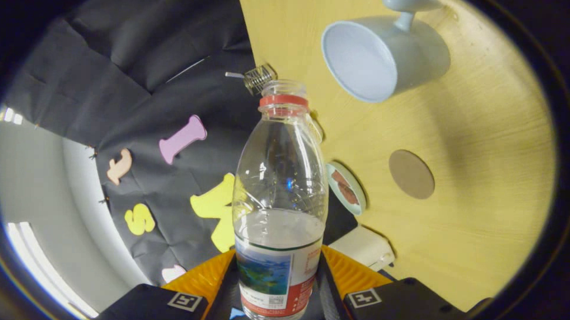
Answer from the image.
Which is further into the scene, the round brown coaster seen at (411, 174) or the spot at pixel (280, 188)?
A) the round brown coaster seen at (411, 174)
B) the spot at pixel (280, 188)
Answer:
A
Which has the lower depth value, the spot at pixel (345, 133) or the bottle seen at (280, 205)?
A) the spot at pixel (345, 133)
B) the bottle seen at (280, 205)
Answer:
B
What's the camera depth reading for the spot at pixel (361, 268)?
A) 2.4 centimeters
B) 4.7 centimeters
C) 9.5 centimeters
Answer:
C
